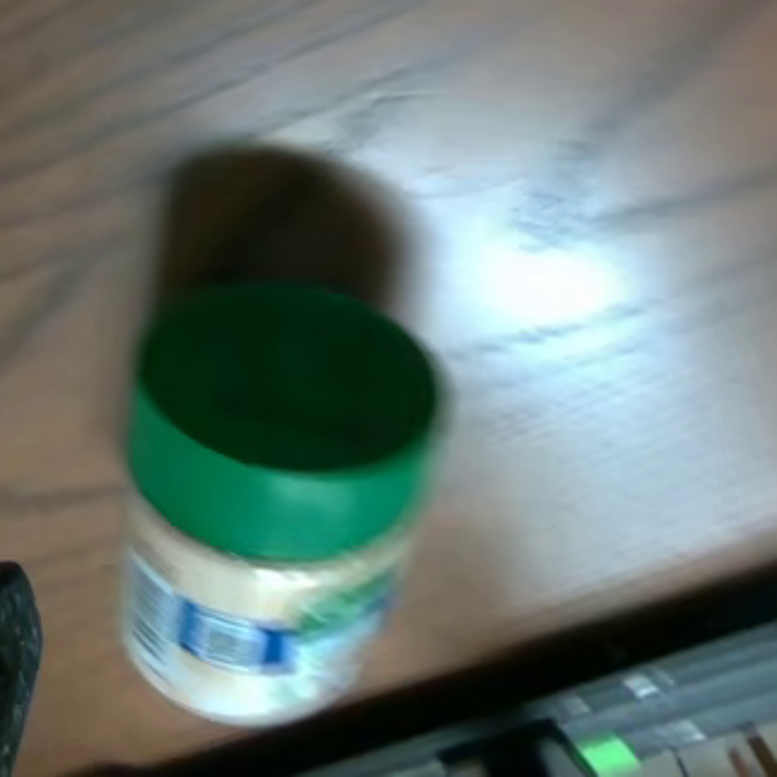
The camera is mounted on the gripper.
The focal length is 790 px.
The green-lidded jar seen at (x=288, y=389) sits 15.0 cm from the camera.
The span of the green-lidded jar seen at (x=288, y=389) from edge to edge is 5.3 cm.
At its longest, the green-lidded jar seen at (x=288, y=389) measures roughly 9.2 cm.
